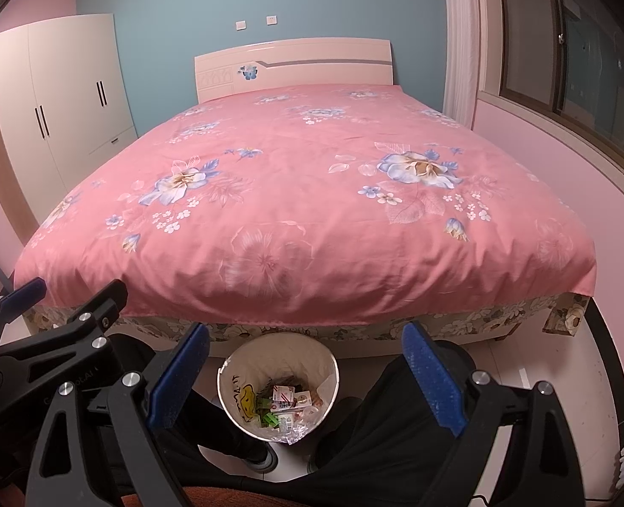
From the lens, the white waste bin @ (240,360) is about 52.5 centimeters away.
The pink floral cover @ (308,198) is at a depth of 47.4 centimeters.
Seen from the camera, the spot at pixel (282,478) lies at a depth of 49.8 centimeters.
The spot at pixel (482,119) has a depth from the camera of 152.1 centimeters.
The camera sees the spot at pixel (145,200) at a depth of 54.5 centimeters.
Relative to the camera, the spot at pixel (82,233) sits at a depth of 45.5 centimeters.
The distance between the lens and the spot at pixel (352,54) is 174.9 centimeters.
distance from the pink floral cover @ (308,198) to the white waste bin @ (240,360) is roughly 37.2 centimeters
